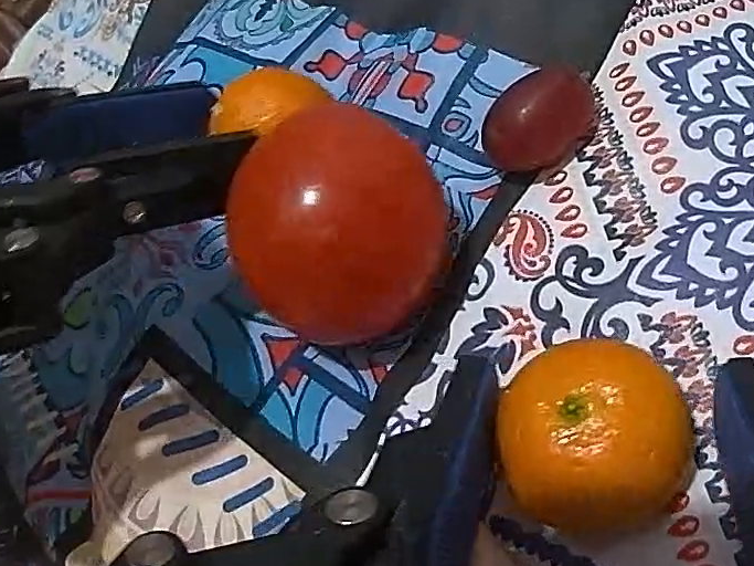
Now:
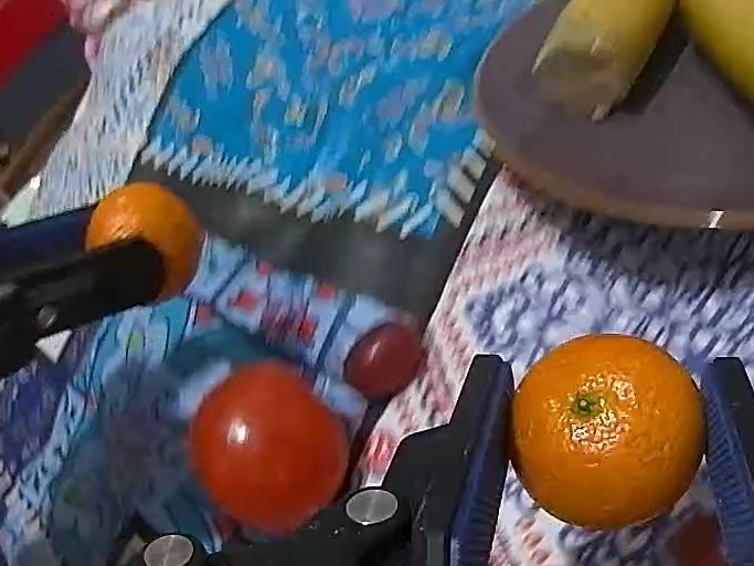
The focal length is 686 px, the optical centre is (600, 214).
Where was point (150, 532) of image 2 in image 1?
[170, 354]
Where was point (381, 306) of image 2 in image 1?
[526, 60]
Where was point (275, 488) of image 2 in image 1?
[377, 278]
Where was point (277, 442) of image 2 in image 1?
[389, 209]
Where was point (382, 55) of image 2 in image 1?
out of view
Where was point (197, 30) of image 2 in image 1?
out of view
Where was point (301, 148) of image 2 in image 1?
out of view
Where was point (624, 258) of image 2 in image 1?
out of view
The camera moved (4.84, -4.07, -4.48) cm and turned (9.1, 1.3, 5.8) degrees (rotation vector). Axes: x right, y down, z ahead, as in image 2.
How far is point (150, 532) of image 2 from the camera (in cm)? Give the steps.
In image 1: (170, 354)
Lens distortion: too large to triangulate
Estimated depth ≈ 17.6 cm
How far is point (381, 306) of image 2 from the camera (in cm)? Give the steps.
In image 1: (526, 60)
Lens distortion: too large to triangulate
Estimated depth ≈ 22.2 cm
